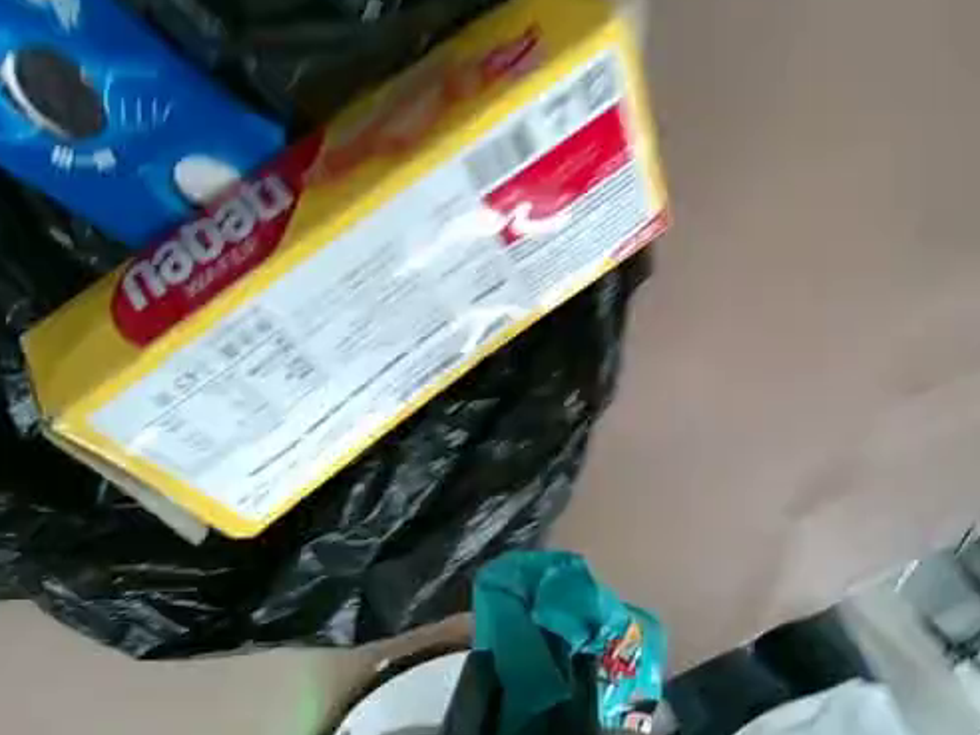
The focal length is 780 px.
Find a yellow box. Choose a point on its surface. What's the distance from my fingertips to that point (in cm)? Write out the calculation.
Where the fingertips would meet: pixel (534, 693), depth: about 15.6 cm
Yellow box: pixel (345, 301), depth: about 23.5 cm
Forward = object depth - fingertip depth = 23.5 - 15.6 = 7.9 cm
Right of the fingertips: about -6.1 cm
Down from the fingertips: about -9.4 cm
Total distance = sqrt(forward^2 + right^2 + down^2) = sqrt(7.9^2 + (-6.1)^2 + (-9.4)^2) = 13.7 cm
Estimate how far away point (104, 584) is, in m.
0.319
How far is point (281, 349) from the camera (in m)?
0.233
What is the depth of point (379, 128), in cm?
22.0
